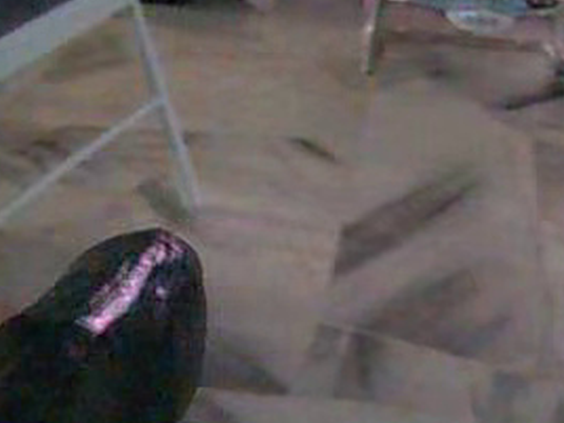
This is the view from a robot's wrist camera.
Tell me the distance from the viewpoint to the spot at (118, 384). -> It's 80 mm away.
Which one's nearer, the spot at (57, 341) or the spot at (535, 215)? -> The spot at (57, 341), it seems.
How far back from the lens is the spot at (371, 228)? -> The spot at (371, 228) sits about 1307 mm away.
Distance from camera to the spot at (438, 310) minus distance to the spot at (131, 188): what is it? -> My estimate is -220 mm.
